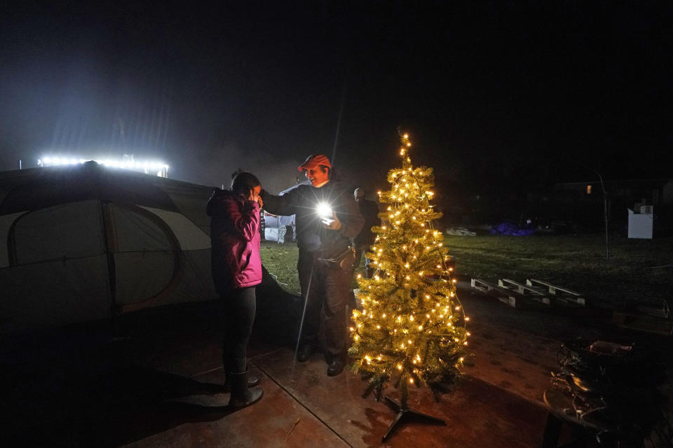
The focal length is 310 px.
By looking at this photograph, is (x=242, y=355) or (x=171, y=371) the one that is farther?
(x=171, y=371)

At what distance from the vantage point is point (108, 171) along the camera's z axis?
4.15 metres

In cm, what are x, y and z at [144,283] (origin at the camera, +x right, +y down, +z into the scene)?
(-339, 106, 539)

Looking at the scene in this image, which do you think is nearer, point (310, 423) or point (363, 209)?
point (310, 423)

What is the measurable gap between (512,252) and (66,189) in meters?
14.8

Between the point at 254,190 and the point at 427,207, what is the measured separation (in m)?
1.68

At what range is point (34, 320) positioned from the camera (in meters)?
4.54

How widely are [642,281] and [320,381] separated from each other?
9.41 meters

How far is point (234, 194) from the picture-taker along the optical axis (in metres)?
2.78

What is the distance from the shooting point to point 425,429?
8.53 ft

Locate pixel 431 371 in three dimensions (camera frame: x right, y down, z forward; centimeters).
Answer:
(85, 132, 274)

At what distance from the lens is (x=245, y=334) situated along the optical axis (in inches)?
109

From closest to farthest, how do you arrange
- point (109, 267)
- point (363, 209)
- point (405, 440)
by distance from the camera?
point (405, 440) < point (109, 267) < point (363, 209)

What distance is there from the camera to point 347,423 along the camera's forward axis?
2.67m

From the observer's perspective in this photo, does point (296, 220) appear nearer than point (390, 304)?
No

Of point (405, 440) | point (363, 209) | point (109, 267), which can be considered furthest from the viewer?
point (363, 209)

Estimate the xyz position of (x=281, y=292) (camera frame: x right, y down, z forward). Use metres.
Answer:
(-1.15, 1.44, 6.36)

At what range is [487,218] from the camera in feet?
92.8

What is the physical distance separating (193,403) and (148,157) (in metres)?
21.9

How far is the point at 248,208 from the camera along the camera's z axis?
2.77 metres

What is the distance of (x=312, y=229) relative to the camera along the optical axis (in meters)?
3.62

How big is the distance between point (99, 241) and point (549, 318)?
7689 millimetres

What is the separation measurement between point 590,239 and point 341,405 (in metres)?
20.7
